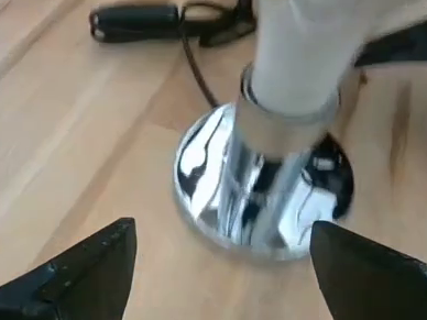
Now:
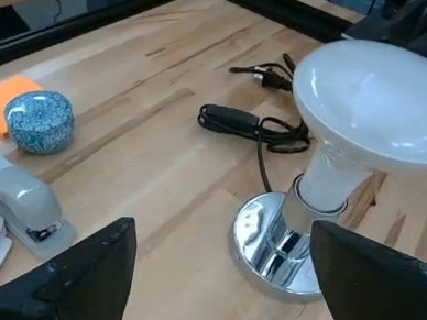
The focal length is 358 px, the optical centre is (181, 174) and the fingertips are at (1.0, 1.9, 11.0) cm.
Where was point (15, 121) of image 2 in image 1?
out of view
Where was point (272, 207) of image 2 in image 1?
[224, 130]
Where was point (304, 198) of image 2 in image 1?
[264, 104]
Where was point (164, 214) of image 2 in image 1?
[76, 188]
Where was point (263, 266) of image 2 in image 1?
[232, 223]
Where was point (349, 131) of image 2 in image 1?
out of view
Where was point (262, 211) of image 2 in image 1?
[211, 141]
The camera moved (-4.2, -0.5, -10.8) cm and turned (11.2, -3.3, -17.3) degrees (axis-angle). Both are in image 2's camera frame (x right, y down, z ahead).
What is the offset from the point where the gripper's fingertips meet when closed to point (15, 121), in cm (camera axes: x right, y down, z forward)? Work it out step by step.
In image 1: out of view, so can't triangulate
Estimated depth ≈ 31.6 cm
Right of the camera = (x - centre x) * depth / focal length = (15 - 181) * 31.6 / 358 = -14.7 cm
Down from the camera = (y - centre y) * depth / focal length = (121 - 174) * 31.6 / 358 = -4.7 cm
From the fingertips = (right, down, depth) - fingertips = (-14.7, -4.7, 31.6) - (1.0, 1.9, 11.0) = (-15.7, -6.6, 20.6) cm
Between the fingers? no
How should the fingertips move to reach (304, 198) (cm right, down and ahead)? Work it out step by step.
In image 1: (264, 104)
Lens distortion: small
With the camera's turn undone = (264, 104) rotated by (-11.2, 3.3, 17.3) degrees = (291, 204)
Disparity in x = 291 - 304 = -13 px
Pixels from centre = 291 - 181 = 110 px
Depth = (focal length * move right - pixels from centre * move ahead) / disparity = (358 * (-4.2) - 110 * (-10.8)) / (-13) = (-1503.6 - (-1188)) / (-13) = -315.6 / (-13) = 24.3 cm
Right of the camera = (x - centre x) * depth / focal length = (304 - 181) * 24.3 / 358 = 8.3 cm
Down from the camera = (y - centre y) * depth / focal length = (198 - 174) * 24.3 / 358 = 1.6 cm
From the fingertips = (right, down, depth) - fingertips = (8.3, 1.6, 24.3) - (1.0, 1.9, 11.0) = (7.3, -0.3, 13.3) cm
Between the fingers? no
